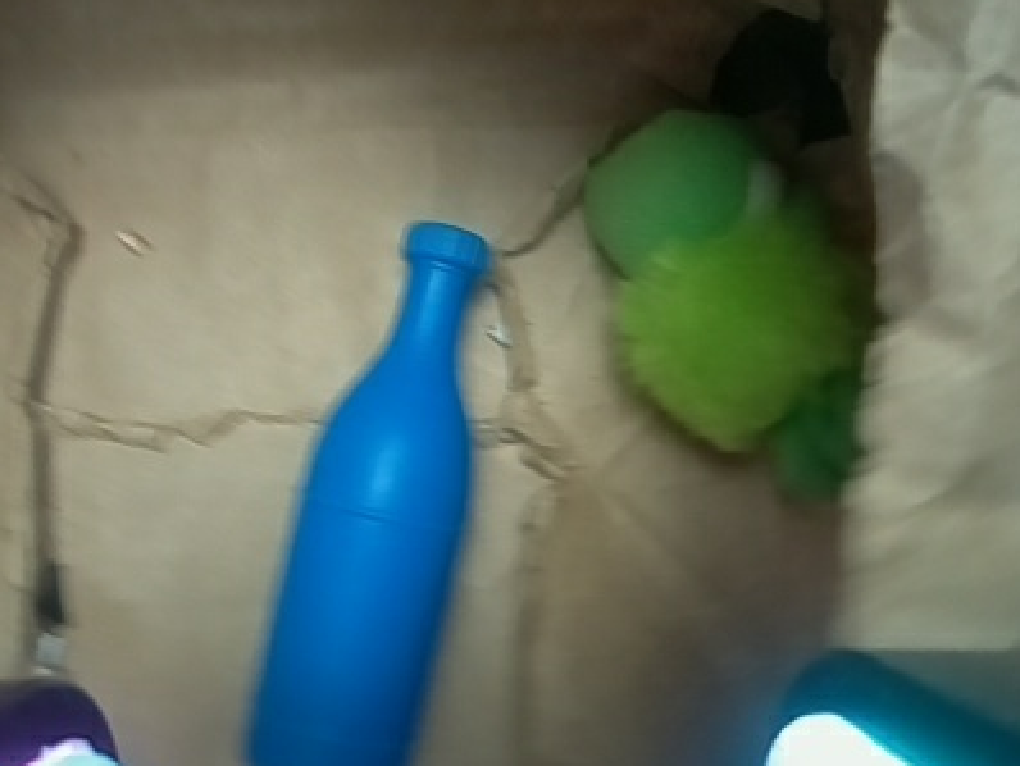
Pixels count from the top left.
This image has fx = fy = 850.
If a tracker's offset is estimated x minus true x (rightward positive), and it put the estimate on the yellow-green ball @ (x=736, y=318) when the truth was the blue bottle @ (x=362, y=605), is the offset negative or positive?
Positive.
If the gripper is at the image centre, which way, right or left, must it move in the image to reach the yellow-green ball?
Right.
